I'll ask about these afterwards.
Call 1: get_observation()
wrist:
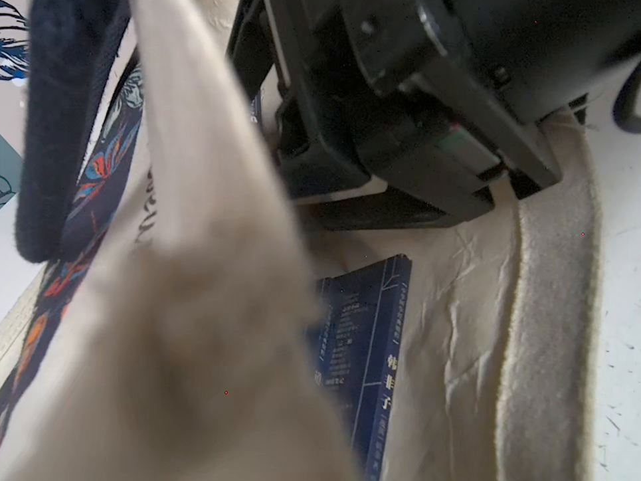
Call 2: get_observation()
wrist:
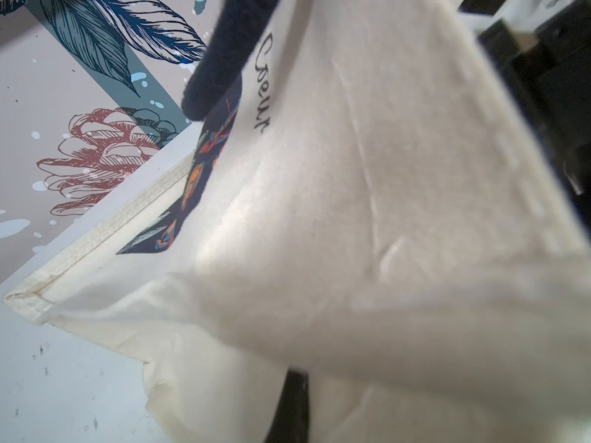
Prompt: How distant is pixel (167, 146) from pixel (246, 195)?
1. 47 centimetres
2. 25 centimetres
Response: 1

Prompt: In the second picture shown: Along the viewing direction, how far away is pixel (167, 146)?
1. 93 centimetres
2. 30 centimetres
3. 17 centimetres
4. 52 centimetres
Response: 4

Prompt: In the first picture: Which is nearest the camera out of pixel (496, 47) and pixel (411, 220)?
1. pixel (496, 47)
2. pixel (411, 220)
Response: 1

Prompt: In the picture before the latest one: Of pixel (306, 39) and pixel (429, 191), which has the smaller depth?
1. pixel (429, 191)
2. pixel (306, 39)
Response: 2

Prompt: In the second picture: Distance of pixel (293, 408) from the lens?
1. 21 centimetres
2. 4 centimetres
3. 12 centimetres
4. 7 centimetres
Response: 4

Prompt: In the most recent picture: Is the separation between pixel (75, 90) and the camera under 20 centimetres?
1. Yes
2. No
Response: 2

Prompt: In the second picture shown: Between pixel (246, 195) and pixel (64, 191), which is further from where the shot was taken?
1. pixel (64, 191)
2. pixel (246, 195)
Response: 1

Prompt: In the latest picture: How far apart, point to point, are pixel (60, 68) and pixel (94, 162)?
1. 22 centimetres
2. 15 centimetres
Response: 2

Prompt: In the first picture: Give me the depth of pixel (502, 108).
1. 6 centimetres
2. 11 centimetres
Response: 2

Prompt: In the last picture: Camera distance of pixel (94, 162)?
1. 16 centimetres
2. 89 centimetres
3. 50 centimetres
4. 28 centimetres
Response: 3

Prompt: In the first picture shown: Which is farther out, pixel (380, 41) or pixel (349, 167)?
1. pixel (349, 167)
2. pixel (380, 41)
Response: 1

